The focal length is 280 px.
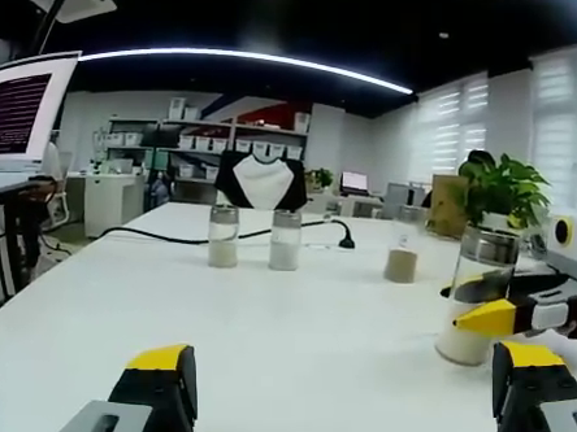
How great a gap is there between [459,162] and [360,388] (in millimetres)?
3480

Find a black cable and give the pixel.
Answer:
(189, 241)

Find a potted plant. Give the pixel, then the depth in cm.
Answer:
[503, 186], 70.3 cm

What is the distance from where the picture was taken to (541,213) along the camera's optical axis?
80.0 cm

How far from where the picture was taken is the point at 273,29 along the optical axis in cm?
295.4

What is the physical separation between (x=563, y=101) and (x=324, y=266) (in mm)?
2789

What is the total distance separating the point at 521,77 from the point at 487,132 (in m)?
0.816

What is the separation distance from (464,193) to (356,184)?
2564mm

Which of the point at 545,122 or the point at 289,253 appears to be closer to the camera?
the point at 289,253

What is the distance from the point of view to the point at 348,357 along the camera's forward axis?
0.203 m

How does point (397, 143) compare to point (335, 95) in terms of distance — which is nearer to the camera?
point (397, 143)

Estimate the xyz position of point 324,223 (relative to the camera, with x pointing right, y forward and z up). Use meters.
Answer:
(0.117, 0.895, -0.025)

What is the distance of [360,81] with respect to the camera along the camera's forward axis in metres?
4.307

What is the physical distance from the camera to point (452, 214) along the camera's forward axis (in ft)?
2.896

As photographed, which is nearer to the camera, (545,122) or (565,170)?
(565,170)

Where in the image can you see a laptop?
[16, 114]

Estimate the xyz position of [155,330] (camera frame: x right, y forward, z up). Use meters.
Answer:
(-0.126, 0.212, -0.099)

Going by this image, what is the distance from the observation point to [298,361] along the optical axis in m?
0.196

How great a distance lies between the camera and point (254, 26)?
9.569 feet

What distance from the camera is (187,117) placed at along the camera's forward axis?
15.337 feet
